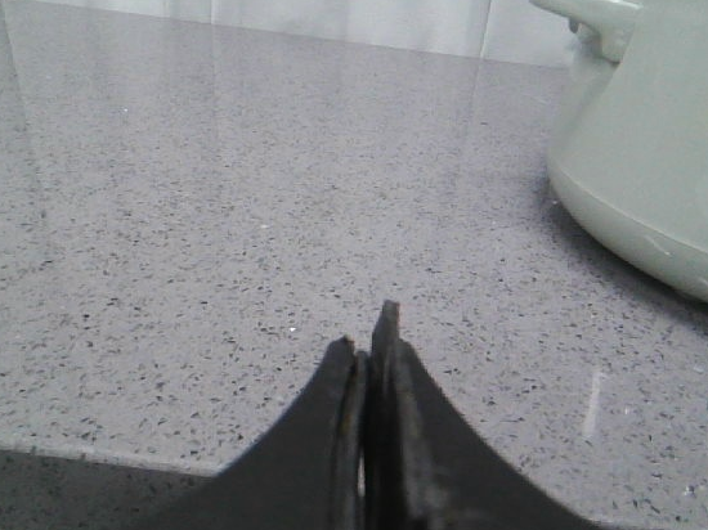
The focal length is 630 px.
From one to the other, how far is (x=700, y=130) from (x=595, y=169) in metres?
0.054

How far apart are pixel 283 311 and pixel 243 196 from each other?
0.370 feet

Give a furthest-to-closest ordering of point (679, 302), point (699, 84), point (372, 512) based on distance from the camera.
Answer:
point (679, 302), point (699, 84), point (372, 512)

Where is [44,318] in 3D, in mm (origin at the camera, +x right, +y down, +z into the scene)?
(-114, 20, 240)

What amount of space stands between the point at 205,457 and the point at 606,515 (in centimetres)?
11.7

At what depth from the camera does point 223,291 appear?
0.870 ft

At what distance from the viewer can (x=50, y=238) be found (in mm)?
291

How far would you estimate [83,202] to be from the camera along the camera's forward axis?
1.062 ft

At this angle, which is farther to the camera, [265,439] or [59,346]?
[59,346]

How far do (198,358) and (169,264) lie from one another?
0.221 feet

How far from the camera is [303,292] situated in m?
0.269

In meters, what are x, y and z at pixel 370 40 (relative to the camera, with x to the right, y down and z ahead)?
(0.019, -0.266, 0.740)

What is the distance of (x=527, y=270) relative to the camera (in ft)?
0.989

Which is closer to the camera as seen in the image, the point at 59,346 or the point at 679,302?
the point at 59,346

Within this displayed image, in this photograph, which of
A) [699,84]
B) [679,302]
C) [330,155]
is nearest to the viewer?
[699,84]

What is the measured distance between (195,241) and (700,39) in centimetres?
23.0

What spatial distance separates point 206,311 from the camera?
0.827 feet

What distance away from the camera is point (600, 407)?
22.1 cm

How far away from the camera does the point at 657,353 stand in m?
0.252

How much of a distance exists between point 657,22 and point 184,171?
0.254 meters

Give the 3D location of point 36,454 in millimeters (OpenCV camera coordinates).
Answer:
(-90, 54, 187)

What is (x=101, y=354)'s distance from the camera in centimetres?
22.5

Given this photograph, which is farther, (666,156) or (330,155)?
(330,155)
